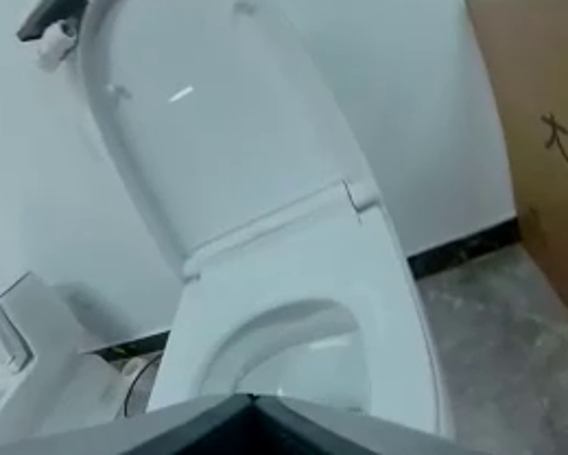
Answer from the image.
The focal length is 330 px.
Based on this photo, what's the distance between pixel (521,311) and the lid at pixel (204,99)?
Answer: I get 0.809 m.
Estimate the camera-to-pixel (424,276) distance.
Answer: 0.922 m from the camera.
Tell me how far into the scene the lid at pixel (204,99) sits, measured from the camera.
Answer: Estimated at 0.514 m.
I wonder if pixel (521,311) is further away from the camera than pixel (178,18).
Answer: Yes
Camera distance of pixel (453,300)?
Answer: 0.808 m from the camera.
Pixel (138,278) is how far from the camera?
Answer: The depth is 1.055 m.
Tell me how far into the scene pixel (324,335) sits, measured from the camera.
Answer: I'd estimate 0.528 m.
